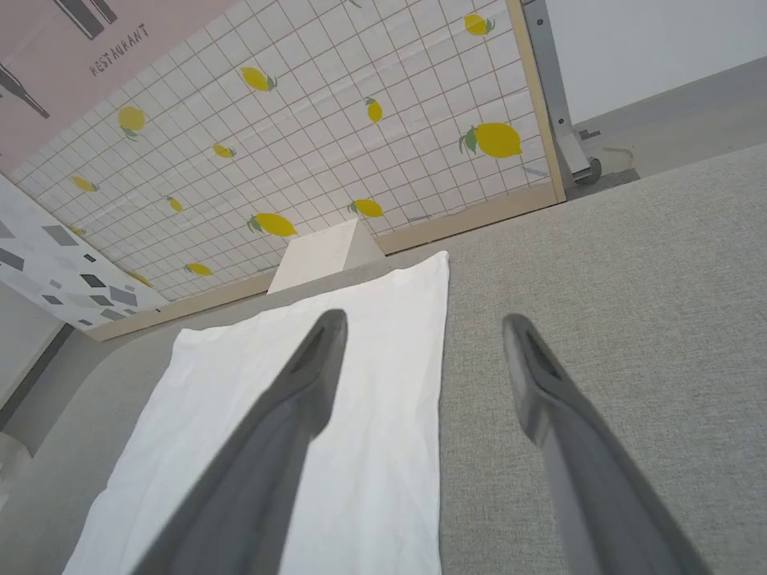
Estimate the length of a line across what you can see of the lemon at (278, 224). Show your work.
Actual size ≈ 11.7 cm
Edge pixels: (250, 219), (294, 228)
Apparent size = √((294 - 250)² + (228 - 219)²) = 45 px
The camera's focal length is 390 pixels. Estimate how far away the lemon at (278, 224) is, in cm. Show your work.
Distance = focal length · actual size / apparent size = 390 · 11.7 / 45 = 101.4 cm
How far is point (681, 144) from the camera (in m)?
0.833
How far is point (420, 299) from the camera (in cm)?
34.0
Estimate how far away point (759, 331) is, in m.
0.202
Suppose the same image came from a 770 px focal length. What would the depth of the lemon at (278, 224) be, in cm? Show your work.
Distance = focal length · actual size / apparent size = 770 · 11.7 / 45 = 200.2 cm
